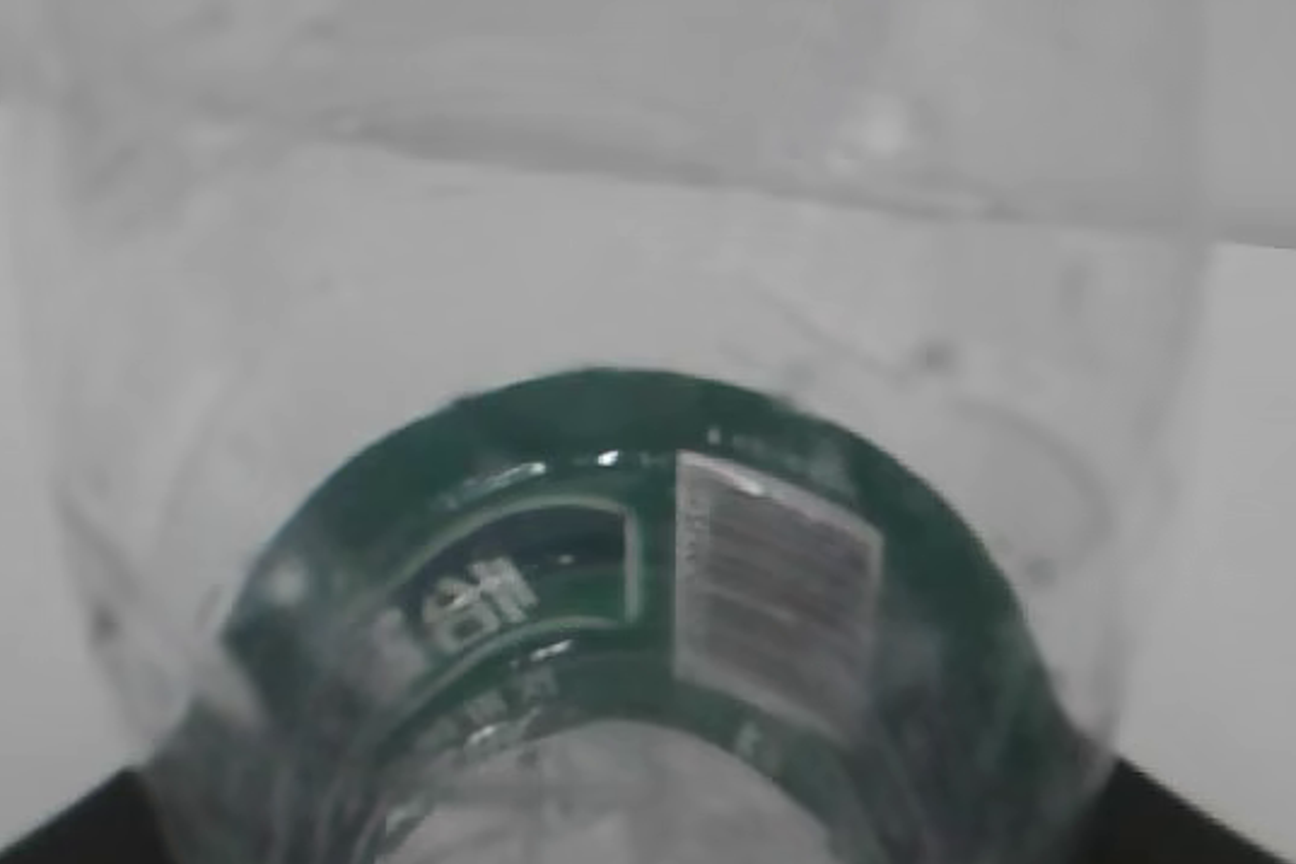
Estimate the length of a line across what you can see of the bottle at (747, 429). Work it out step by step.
Real size: about 25.3 cm
Endpoints: (51, 429), (1169, 429)
Size in pixels = 1169 - 51 = 1118 px
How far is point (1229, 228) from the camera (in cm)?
39.0
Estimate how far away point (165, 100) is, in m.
0.37
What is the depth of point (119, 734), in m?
0.19
